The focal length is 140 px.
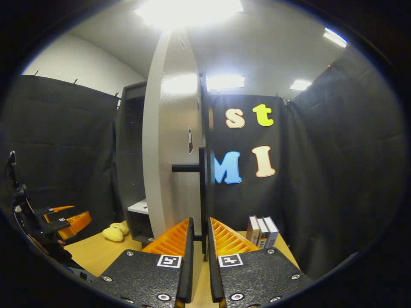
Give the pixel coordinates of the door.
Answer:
(168, 158)

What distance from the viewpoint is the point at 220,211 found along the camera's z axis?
95.4cm

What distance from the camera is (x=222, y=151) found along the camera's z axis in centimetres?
106.6

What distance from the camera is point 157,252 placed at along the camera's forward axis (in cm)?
6.9

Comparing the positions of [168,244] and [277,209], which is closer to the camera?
[168,244]

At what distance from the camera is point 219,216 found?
948 millimetres

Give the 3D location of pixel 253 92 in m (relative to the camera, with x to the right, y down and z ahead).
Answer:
(1.066, -1.519, 2.539)

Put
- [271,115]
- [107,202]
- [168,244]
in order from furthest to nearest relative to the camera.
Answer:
1. [271,115]
2. [107,202]
3. [168,244]

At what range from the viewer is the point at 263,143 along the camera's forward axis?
1.038m

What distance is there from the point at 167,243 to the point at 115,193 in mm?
1091

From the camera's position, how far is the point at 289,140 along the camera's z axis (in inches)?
37.50

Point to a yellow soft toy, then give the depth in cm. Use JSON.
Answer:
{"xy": [115, 232], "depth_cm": 52.8}

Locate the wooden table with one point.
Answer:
(95, 253)

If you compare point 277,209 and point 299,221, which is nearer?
point 299,221

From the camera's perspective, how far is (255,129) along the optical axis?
1.086 metres

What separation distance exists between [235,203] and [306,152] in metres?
0.678

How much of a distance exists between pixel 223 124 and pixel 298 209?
0.963 metres

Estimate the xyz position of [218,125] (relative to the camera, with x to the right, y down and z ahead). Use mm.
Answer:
(112, -275, 1132)

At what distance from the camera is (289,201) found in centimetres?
79.8

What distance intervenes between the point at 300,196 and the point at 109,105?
1.774 m
